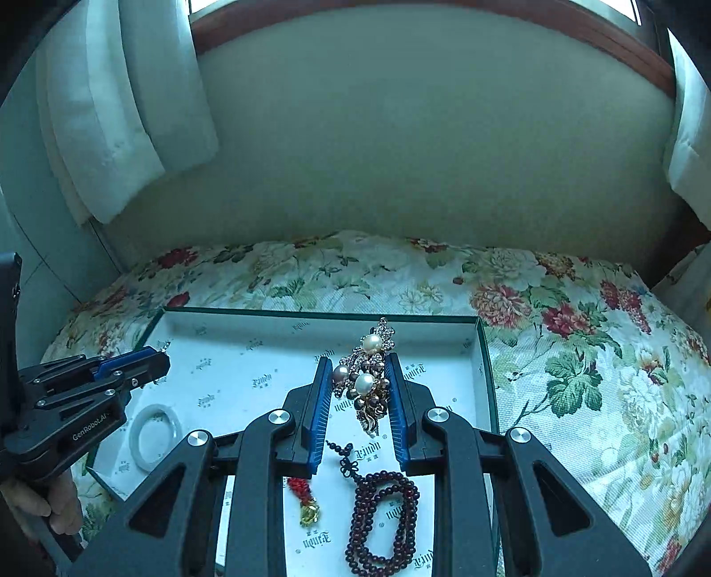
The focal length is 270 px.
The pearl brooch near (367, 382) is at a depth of 10.8 cm.
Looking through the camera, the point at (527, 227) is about 37.6 cm away.
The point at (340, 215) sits 42.3 cm from the camera.
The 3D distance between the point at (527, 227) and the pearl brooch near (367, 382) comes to 41.2 cm.
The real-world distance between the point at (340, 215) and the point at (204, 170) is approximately 26.4 cm.
